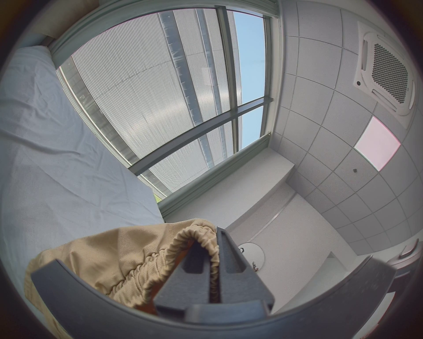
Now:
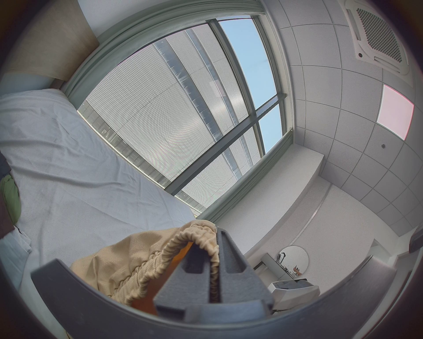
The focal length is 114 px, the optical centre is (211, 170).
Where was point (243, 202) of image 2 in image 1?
[208, 193]
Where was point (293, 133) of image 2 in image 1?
[270, 137]
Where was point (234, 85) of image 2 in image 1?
[224, 77]
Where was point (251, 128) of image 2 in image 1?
[230, 122]
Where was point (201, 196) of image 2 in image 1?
[168, 180]
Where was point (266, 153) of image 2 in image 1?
[240, 150]
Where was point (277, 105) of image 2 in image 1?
[261, 107]
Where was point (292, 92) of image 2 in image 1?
[279, 98]
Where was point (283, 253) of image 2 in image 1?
[242, 249]
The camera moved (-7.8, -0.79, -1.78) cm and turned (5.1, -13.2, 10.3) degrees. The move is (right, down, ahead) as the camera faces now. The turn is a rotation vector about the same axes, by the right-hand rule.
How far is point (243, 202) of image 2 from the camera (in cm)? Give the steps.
Match in image 1: (208, 193)
Lens distortion: small
With the camera's turn undone = (208, 193) rotated by (-5.1, 13.2, -10.3) degrees = (240, 202)
Parallax in x = 240 - 243 = -3 px, too small to triangulate
Estimated depth ≈ 206.5 cm
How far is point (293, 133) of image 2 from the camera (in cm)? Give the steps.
Match in image 1: (270, 137)
Lens distortion: too large to triangulate
Estimated depth ≈ 215.0 cm
